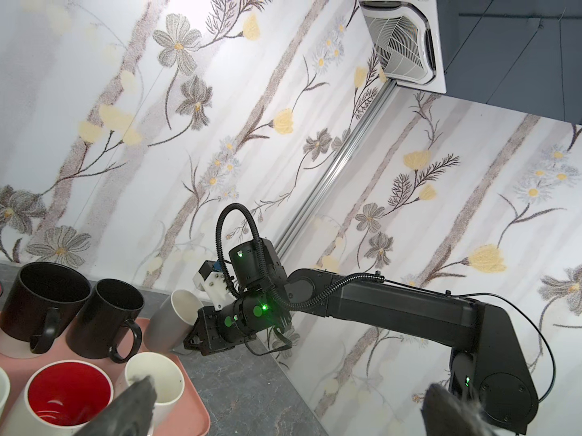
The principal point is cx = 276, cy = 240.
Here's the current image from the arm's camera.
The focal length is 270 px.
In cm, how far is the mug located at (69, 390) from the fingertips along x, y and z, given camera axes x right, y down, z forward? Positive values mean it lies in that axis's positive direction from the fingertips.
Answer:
(-26.7, 12.1, 23.7)
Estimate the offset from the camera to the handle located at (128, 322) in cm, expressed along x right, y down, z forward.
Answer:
(-26.1, 12.7, 44.4)
